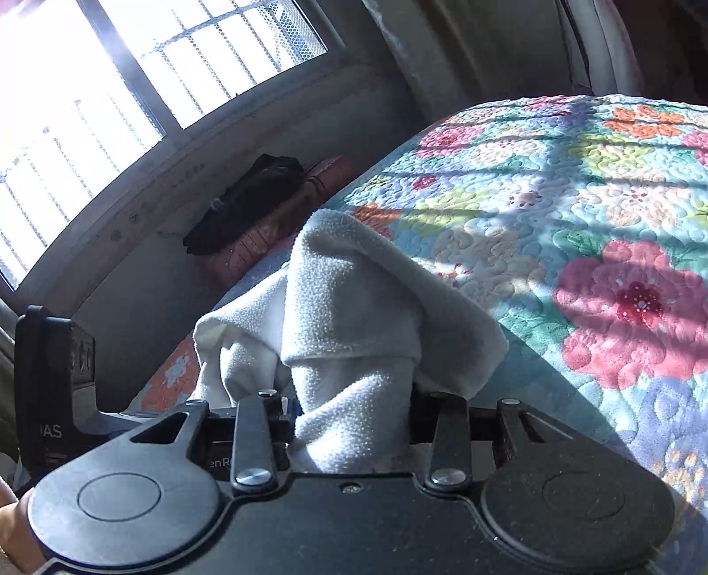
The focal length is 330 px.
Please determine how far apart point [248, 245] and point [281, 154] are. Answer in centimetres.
Approx. 43.3 centimetres.
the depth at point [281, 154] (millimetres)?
Approx. 903 millimetres.
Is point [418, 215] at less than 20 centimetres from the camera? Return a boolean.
False
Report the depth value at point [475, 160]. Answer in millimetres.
Approx. 501 millimetres.
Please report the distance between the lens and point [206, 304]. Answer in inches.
Approx. 34.7 inches.
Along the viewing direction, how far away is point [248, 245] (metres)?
Approx. 0.632 metres.
